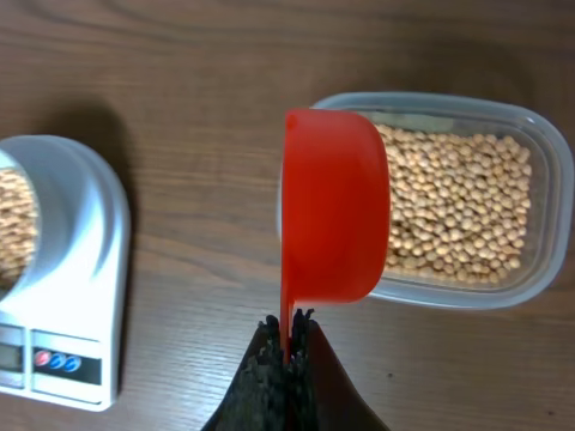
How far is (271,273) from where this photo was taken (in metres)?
0.310

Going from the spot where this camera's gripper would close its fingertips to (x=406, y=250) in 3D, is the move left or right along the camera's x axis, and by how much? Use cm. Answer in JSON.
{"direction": "right", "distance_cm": 7.8}

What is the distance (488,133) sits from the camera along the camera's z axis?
24.0cm

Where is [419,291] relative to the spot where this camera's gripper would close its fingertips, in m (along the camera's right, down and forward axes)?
(0.081, 0.011, 0.136)

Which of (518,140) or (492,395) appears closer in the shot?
(518,140)

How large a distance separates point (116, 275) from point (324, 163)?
265 mm

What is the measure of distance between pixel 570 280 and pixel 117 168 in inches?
14.23

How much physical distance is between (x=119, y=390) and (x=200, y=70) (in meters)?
0.281

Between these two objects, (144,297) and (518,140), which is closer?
(518,140)

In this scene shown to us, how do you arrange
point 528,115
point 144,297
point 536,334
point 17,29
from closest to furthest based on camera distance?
point 528,115 < point 536,334 < point 144,297 < point 17,29

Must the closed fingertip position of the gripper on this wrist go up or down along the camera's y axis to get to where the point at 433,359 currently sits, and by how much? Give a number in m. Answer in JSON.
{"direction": "down", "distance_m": 0.073}

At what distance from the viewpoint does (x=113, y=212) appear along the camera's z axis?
0.304 meters

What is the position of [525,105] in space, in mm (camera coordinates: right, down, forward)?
(173, -80, 285)

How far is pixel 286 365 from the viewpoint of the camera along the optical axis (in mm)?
75

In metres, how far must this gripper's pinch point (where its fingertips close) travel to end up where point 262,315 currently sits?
0.220

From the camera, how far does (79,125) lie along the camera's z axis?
13.29 inches

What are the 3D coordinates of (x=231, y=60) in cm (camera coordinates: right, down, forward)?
(-4.6, -12.8, 31.9)

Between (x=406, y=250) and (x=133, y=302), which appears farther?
(x=133, y=302)

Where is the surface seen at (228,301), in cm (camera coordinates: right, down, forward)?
(-4.8, 6.9, 31.4)

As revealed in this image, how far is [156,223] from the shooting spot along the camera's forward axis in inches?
12.78

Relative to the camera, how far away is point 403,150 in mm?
254

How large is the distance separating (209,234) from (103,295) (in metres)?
0.096

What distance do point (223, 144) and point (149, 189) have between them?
0.246 ft

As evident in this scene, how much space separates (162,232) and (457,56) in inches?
10.62

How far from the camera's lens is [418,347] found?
29.2 centimetres

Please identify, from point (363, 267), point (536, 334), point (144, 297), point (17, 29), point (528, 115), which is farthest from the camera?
point (17, 29)

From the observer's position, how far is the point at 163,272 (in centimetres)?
32.3
